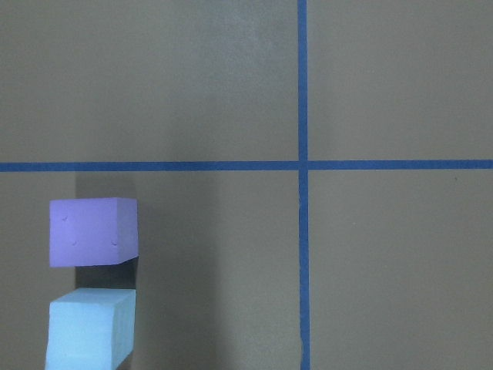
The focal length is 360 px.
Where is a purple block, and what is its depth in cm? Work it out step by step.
Position in the image: (93, 231)
Endpoints: (50, 232), (137, 232)
Span in the image = 137 − 50 = 87 px
Actual span ≈ 8.0 cm
Distance = focal length × actual span / span in the image = 360 × 8.0 / 87 = 33.1 cm
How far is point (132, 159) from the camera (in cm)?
38.5
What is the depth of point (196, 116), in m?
0.389
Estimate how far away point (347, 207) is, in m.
0.382
